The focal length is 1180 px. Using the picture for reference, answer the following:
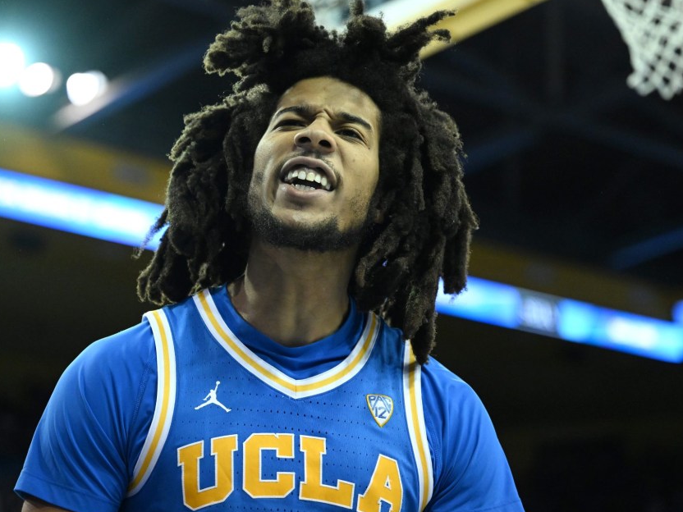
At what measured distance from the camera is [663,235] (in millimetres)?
13648

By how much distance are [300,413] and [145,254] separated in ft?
25.8

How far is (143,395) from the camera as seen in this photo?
223 centimetres

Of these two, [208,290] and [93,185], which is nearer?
[208,290]

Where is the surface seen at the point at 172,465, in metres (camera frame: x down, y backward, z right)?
(0.39, -2.19, -0.31)

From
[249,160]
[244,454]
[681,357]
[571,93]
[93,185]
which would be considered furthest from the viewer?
[681,357]

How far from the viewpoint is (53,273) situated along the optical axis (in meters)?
10.8

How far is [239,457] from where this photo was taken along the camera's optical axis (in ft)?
7.26

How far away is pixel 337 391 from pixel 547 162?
10877mm

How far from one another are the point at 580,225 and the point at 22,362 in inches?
260

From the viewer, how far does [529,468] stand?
1655 centimetres

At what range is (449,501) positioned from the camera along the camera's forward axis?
238cm

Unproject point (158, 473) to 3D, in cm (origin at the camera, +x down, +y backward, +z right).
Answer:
(40, -219, -34)

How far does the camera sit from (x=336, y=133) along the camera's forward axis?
8.32ft

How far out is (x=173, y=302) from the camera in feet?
8.84

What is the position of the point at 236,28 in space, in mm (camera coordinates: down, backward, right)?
(-525, -2715, -241)

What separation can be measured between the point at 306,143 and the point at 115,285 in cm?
891

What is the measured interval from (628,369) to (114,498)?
12428 mm

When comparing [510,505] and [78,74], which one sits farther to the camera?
[78,74]

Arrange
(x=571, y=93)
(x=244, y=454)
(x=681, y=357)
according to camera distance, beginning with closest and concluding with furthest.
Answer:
(x=244, y=454) → (x=571, y=93) → (x=681, y=357)

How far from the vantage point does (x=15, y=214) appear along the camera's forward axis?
8975 millimetres

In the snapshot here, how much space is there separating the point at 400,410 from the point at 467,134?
1010cm

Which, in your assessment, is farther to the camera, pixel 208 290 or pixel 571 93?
pixel 571 93
